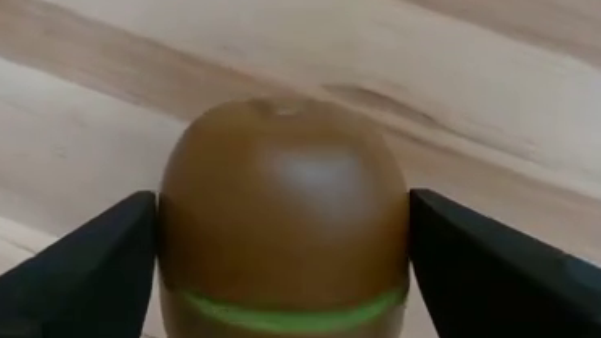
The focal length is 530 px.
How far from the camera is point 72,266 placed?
0.07 m

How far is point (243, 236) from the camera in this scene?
0.279ft

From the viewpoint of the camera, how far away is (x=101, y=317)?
73 millimetres

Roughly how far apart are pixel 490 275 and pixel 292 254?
0.03m

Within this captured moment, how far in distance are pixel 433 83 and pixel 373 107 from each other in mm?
15

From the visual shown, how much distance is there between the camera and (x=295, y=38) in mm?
124

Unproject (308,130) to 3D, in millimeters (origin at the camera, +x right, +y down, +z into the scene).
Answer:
(1, -7, 91)

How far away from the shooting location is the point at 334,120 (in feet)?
0.32

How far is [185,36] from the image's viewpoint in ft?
0.41

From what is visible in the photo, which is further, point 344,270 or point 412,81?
point 412,81

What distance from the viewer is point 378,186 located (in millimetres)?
92

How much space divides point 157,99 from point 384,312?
0.07 meters

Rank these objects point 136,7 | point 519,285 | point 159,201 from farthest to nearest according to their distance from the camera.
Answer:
1. point 136,7
2. point 159,201
3. point 519,285

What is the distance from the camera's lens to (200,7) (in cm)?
12.2

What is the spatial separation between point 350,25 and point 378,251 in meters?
0.06

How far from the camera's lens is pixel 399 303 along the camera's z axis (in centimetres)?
10.1

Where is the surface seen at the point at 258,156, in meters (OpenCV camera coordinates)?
(-0.007, -0.002, 0.086)

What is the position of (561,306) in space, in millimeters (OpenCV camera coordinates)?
(31, 16, 68)

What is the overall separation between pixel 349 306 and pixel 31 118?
0.310 ft

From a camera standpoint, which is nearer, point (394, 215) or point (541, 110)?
point (394, 215)

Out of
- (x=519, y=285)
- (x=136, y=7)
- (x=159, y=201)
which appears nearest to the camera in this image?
(x=519, y=285)

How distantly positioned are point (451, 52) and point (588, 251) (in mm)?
62
